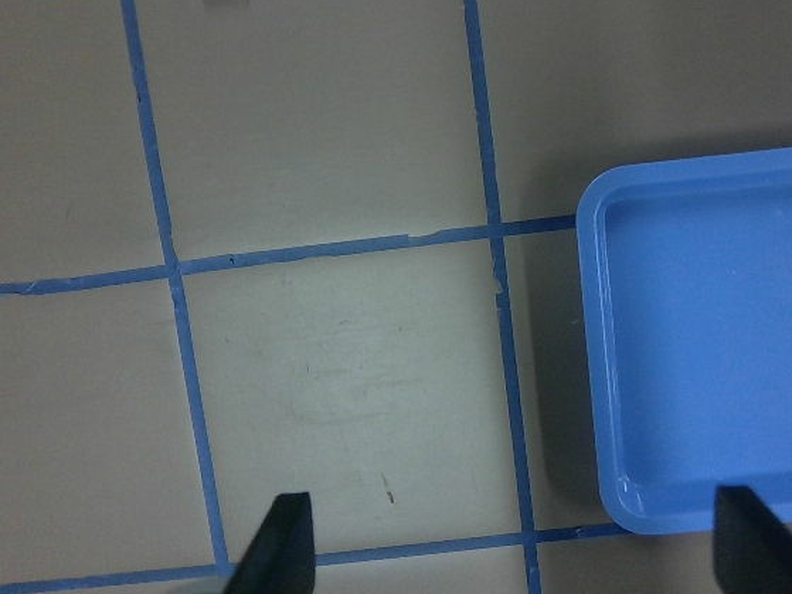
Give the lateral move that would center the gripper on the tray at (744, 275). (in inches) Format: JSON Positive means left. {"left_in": -7.7}
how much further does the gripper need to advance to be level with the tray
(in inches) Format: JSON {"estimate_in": 12.9}
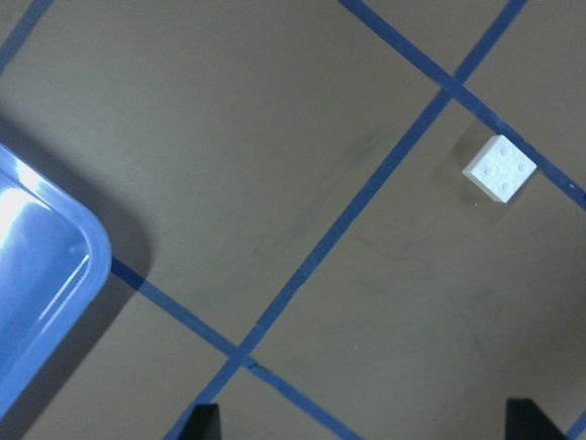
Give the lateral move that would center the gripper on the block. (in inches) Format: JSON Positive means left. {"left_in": -4.0}
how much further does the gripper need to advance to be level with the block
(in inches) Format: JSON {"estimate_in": 6.3}
